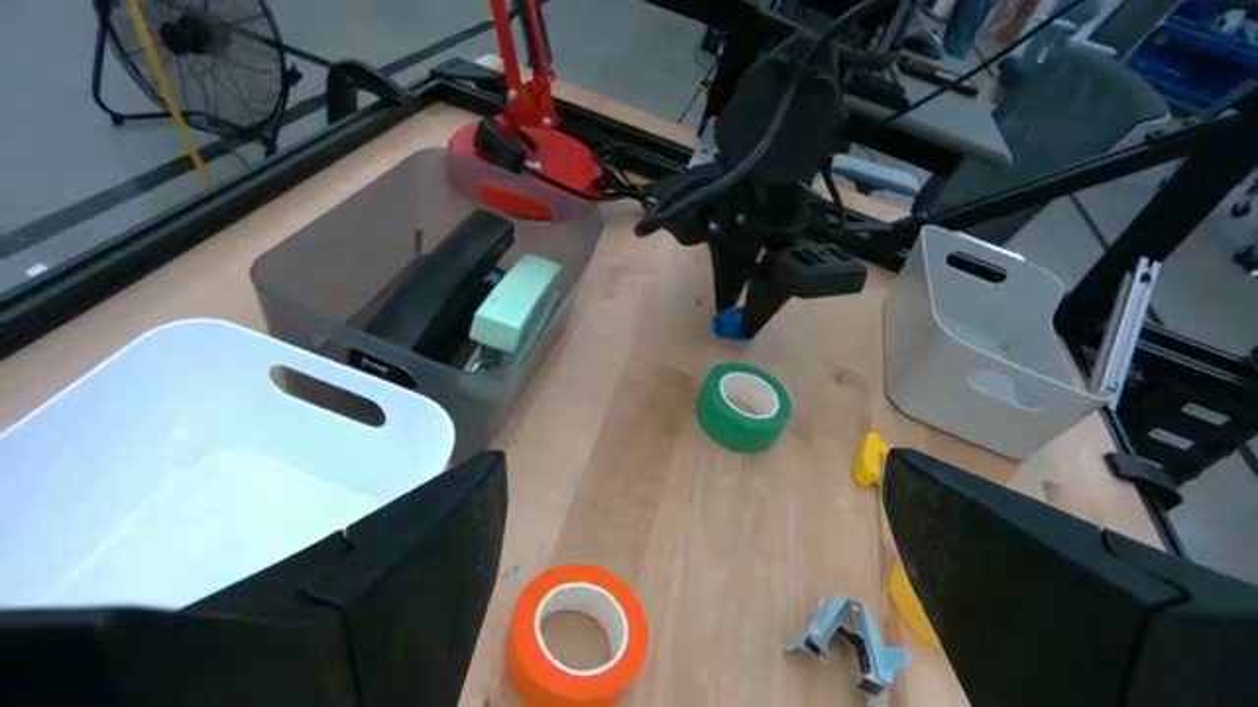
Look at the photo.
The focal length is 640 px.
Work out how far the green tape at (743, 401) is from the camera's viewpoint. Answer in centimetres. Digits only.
43.3
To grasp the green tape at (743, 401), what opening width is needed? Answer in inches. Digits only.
2.3
